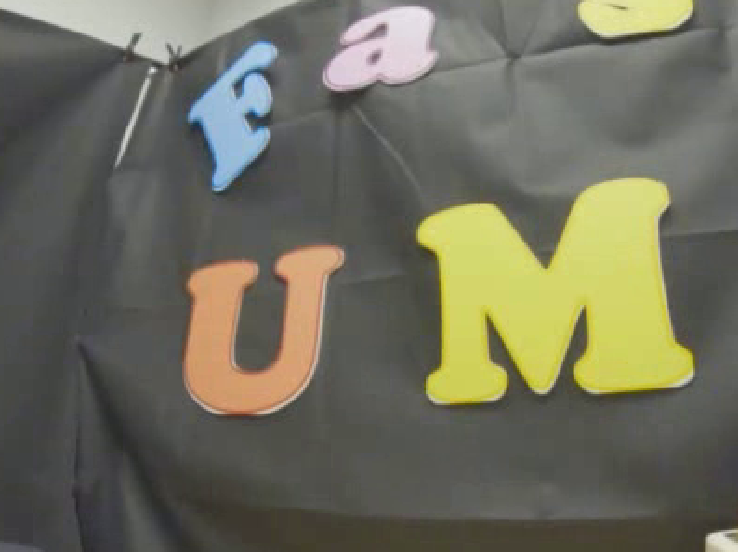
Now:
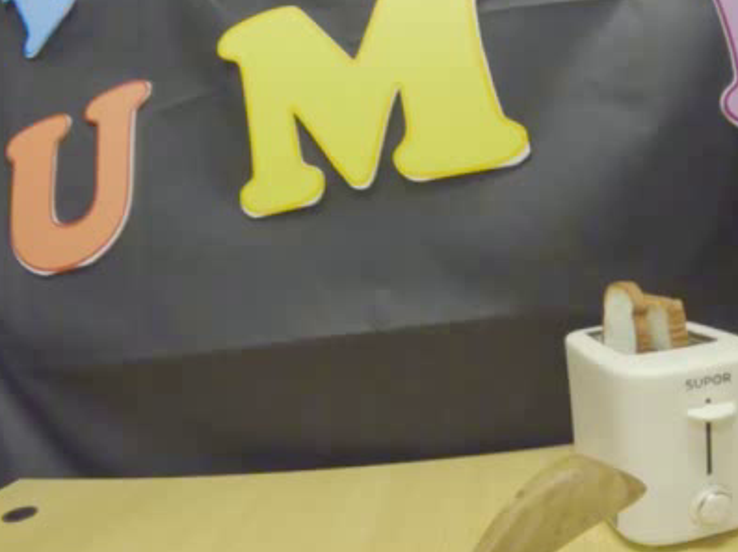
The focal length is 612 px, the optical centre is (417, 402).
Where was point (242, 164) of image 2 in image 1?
[431, 352]
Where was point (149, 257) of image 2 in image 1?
[328, 419]
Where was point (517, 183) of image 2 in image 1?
[679, 401]
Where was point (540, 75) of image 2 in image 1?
[708, 303]
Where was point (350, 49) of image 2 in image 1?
[542, 259]
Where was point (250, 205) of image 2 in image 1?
[434, 392]
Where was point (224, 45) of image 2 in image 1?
[422, 232]
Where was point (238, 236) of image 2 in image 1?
[419, 416]
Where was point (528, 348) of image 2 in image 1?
[671, 542]
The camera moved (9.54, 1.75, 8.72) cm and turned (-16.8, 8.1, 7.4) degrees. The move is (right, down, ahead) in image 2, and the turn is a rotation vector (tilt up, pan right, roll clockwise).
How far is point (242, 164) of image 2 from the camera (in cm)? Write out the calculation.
Same point in image 1: (431, 352)
Lens distortion: too large to triangulate
Depth by eye ≈ 67.7 cm
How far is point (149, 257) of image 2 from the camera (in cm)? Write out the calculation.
Same point in image 1: (328, 419)
Lens distortion: too large to triangulate
Depth by eye ≈ 74.5 cm
